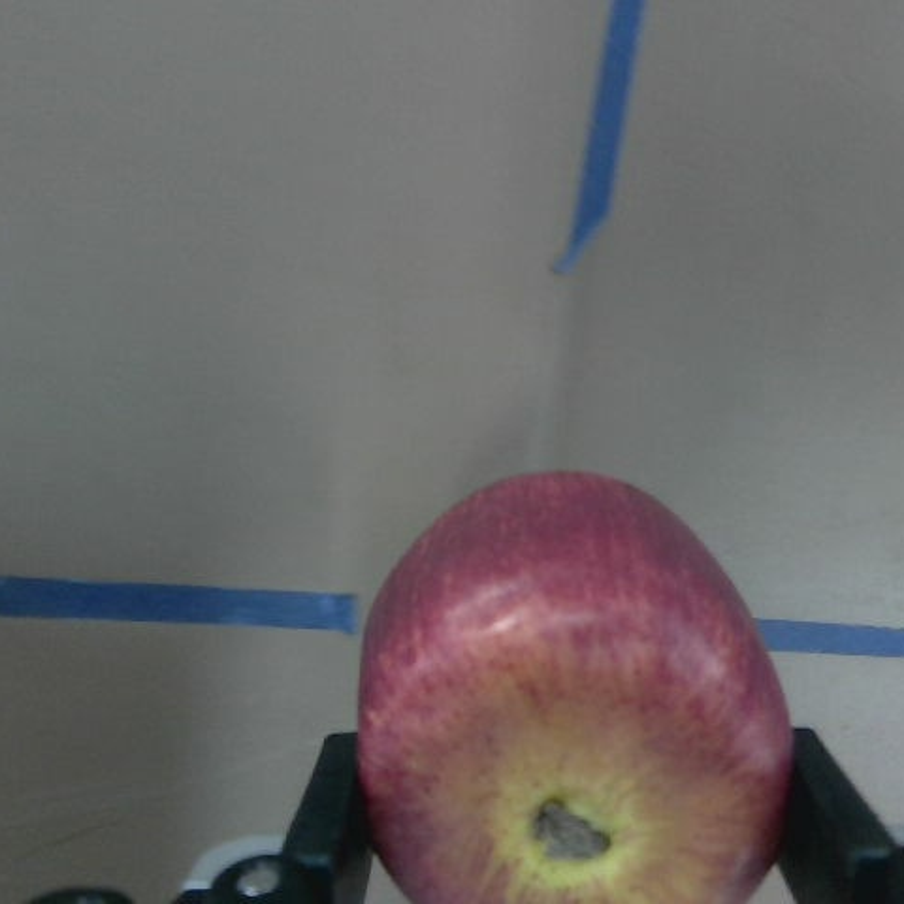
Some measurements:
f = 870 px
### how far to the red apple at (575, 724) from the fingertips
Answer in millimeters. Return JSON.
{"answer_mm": 33}

